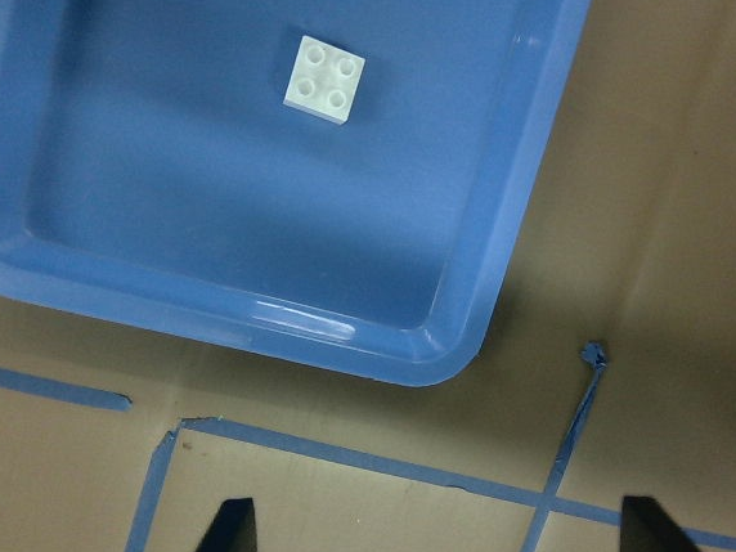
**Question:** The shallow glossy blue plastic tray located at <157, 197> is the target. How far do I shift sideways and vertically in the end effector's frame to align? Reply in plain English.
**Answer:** The in-plane displacement from the gripper axis to the shallow glossy blue plastic tray located at <157, 197> amounts to 0.13 meters to the left and 0.09 meters up.

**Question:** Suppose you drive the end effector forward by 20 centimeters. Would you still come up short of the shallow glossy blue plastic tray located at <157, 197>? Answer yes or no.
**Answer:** no

